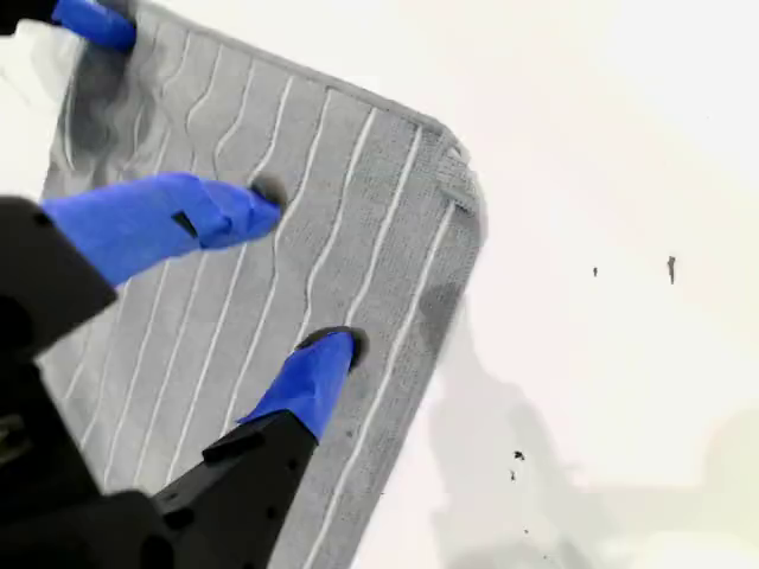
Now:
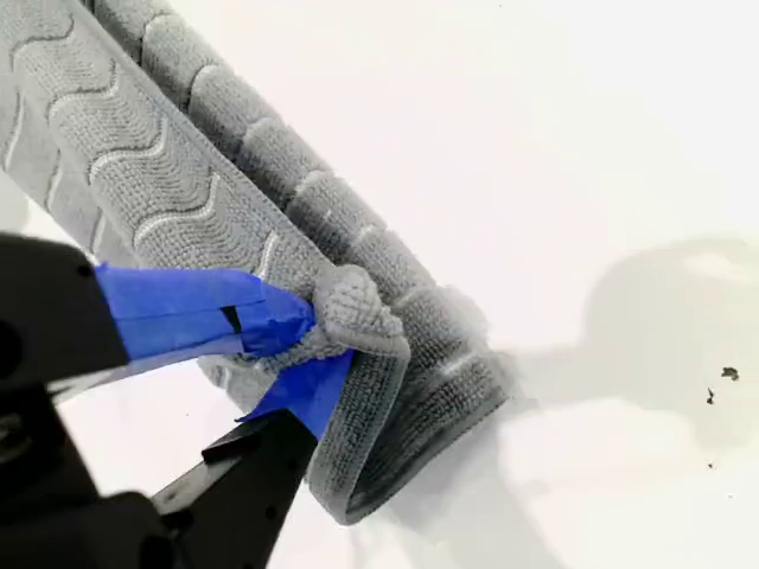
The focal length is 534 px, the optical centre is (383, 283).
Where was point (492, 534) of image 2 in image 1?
out of view
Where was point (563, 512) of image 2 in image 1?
out of view
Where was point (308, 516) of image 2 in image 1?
out of view
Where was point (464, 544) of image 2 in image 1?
out of view
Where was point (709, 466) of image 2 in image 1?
out of view
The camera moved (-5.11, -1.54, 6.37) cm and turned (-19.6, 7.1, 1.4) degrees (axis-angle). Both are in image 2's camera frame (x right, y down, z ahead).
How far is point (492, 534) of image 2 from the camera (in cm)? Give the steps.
Same point in image 1: out of view, so can't triangulate
Depth ≈ 19.7 cm
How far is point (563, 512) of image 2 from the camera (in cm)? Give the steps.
Same point in image 1: out of view, so can't triangulate
Depth ≈ 18.2 cm
